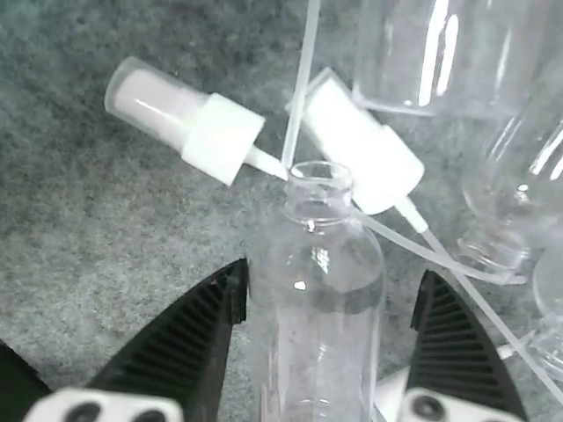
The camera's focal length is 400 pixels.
Compared to the spot at pixel <159, 388>, how much farther from the lens is the spot at pixel <184, 175>?
(1) 23.9 centimetres
(2) 10.9 centimetres
(3) 2.3 centimetres
(4) 5.0 centimetres
=> 4
What's the distance to the spot at pixel <154, 89> from the camera position?
(1) 70.4 centimetres
(2) 19.7 centimetres
(3) 10.4 centimetres
(4) 37.2 centimetres
=> 3
How far do you reckon the spot at pixel <154, 89> is from the spot at pixel <85, 27>?
(1) 3.5 centimetres
(2) 7.6 centimetres
=> 1
Is the spot at pixel <166, 212> less than 20 centimetres out from the lens?
(1) No
(2) Yes
=> 2
how far the spot at pixel <525, 393> from the spot at pixel <184, 175>
(1) 2.3 centimetres
(2) 4.5 centimetres
(3) 16.8 centimetres
(4) 8.7 centimetres
=> 3
Please report the distance between the lens and the spot at pixel <525, 393>.
(1) 47.2 centimetres
(2) 17.0 centimetres
(3) 33.6 centimetres
(4) 23.9 centimetres
=> 2
In this image, which is closer: the spot at pixel <62, 233> or the spot at pixel <85, 27>?
(1) the spot at pixel <62, 233>
(2) the spot at pixel <85, 27>
=> 2
